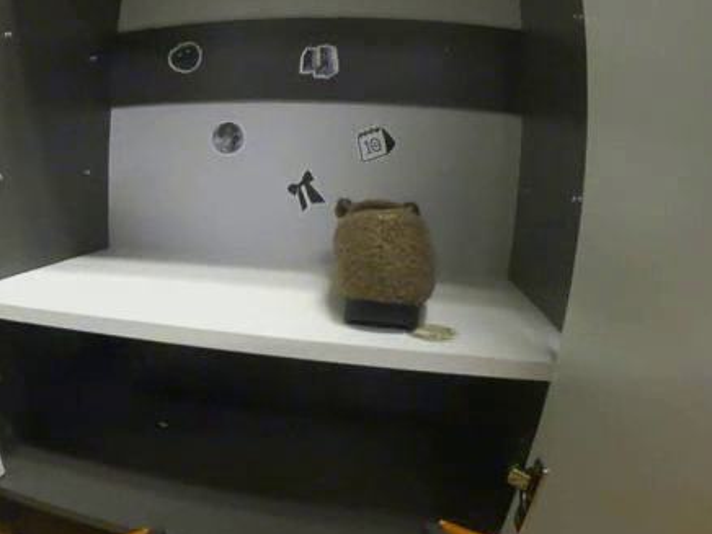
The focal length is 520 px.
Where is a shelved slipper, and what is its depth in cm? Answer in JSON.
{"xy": [384, 257], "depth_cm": 33.2}
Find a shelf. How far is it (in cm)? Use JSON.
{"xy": [186, 304], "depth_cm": 39.9}
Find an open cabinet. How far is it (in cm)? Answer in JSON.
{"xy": [288, 423], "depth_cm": 57.3}
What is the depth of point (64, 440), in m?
0.503
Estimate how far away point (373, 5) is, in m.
0.495
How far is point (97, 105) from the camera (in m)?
0.558
